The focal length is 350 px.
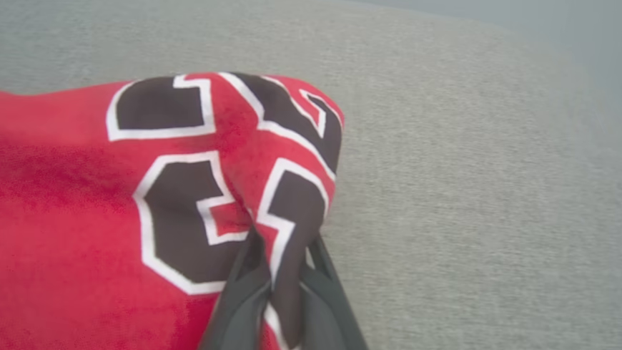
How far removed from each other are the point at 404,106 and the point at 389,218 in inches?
3.40

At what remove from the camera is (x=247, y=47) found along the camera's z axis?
0.755 ft

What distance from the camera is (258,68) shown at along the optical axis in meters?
0.216

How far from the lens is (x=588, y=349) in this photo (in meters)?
0.151

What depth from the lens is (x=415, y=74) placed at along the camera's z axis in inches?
9.86

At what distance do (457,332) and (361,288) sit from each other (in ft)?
0.135

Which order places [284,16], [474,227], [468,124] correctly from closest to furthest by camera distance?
1. [474,227]
2. [468,124]
3. [284,16]

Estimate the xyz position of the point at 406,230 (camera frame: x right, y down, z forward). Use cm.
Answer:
(4.3, 2.6, 16.6)

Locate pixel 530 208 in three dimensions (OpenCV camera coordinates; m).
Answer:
(0.114, 0.018, 0.194)

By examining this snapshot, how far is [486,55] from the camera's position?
0.968ft

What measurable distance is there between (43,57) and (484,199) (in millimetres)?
252

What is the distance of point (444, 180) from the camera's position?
0.628ft

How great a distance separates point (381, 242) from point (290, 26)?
7.03 inches

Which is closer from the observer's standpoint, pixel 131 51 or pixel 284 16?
pixel 131 51

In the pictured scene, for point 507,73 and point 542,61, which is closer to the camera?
point 507,73

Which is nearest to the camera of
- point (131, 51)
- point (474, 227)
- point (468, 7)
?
point (474, 227)

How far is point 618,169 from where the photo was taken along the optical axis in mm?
233

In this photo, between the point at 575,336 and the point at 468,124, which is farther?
the point at 468,124

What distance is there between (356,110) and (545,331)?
0.138 meters

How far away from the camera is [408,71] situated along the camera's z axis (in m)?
0.251

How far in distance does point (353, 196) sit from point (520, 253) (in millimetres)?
83

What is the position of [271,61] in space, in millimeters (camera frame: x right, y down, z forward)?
(-26, -72, 225)

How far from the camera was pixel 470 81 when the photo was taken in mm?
261
